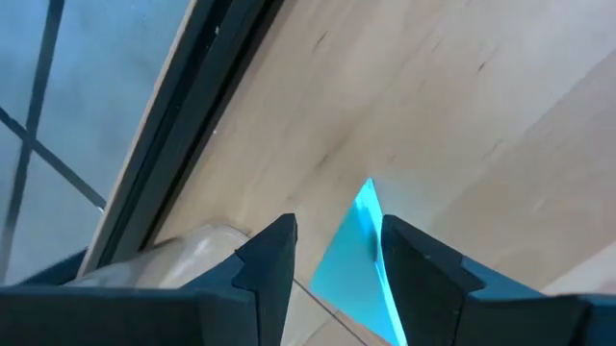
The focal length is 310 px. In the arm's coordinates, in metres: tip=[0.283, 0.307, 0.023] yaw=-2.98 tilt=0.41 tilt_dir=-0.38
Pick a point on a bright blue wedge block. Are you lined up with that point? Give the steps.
Bright blue wedge block: pixel (356, 255)
Spot straight below the gripper: (352, 216)
Gap right in the image ≈ 0.002 m
Gap up in the image ≈ -0.018 m
Image right, in the arm's axes = (cos(yaw), sin(yaw)) = (cos(-2.98), sin(-2.98)) = (-0.987, -0.161)
Image up, in the arm's axes = (-sin(yaw), cos(yaw)) = (0.161, -0.987)
Move = gap right · image right + gap up · image up = 0.002 · (-0.987, -0.161) + (-0.018) · (0.161, -0.987) = (-0.005, 0.017) m
Target = tip + move = (0.283, 0.307) + (-0.005, 0.017) = (0.278, 0.324) m
Distance to move = √((-0.005)² + 0.017²) = 0.018 m
Lined up (within 0.02 m)? 0.018 < 0.02, so yes
